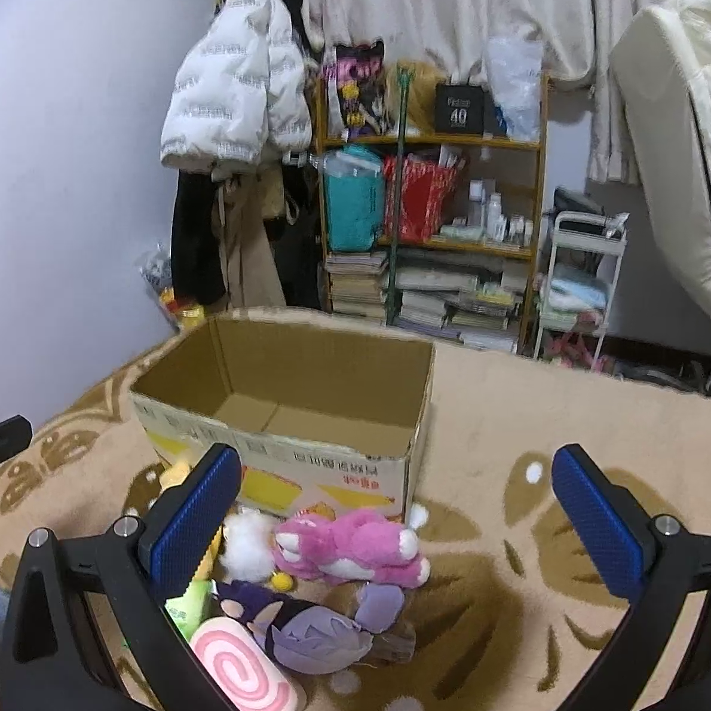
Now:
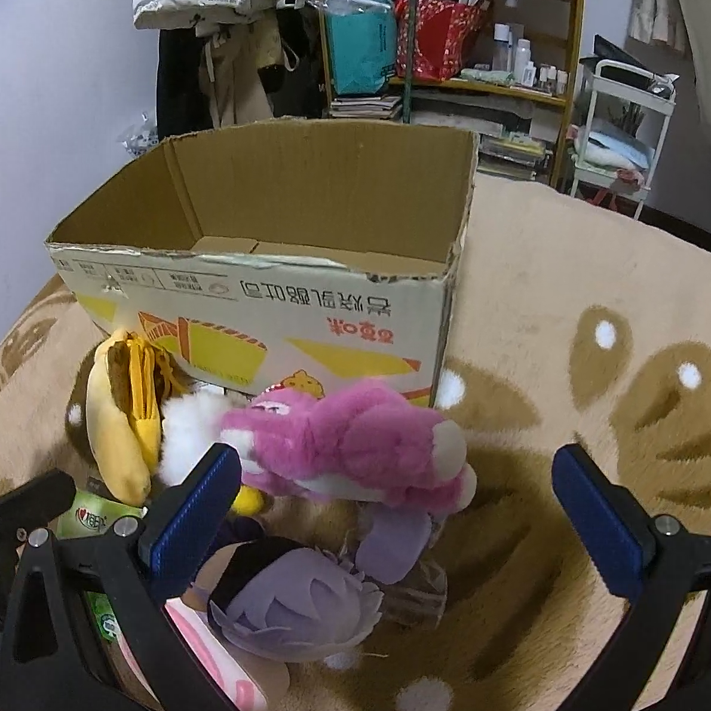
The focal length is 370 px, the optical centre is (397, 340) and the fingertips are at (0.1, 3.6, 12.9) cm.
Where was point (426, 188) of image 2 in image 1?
[402, 379]
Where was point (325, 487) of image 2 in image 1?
[337, 570]
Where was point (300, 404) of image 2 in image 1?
[322, 522]
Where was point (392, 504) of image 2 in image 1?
[378, 580]
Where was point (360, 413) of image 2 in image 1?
[360, 526]
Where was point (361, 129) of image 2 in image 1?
[357, 338]
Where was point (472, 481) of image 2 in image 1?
[428, 566]
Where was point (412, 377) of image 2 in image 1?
[390, 507]
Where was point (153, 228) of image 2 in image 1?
[201, 384]
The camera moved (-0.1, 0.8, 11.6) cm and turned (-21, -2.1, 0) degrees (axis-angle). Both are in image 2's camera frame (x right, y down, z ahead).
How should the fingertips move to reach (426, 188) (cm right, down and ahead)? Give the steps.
In image 1: (402, 379)
Lens distortion: too large to triangulate
Depth by eye ≈ 23.1 cm
Right of the camera ≈ 2.0 cm
Down from the camera ≈ -10.1 cm
Offset = (right, down, depth) − fingertips = (2.0, -10.1, 23.1) − (0.1, 3.6, 12.9) = (1.9, -13.7, 10.2) cm
Is that point where the fingertips would close? no
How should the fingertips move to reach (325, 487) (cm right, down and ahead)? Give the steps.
In image 1: (337, 570)
Lens distortion: too large to triangulate
Depth by eye ≈ 13.9 cm
Right of the camera ≈ -2.9 cm
Down from the camera ≈ 5.9 cm
Offset = (right, down, depth) − fingertips = (-2.9, 5.9, 13.9) − (0.1, 3.6, 12.9) = (-3.0, 2.3, 1.0) cm
Is that point where the fingertips would close? no
